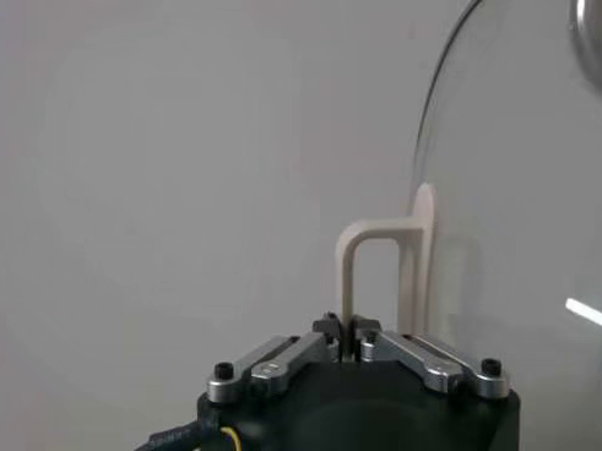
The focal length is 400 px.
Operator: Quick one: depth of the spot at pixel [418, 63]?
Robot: 48.5 cm
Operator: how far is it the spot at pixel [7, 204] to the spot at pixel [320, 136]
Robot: 47.8 cm
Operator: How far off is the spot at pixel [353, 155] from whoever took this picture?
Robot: 52.6 cm
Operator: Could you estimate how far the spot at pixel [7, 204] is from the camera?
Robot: 62.0 cm
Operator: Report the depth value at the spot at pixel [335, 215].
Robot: 55.0 cm
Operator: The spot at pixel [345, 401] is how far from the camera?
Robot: 14.0 cm
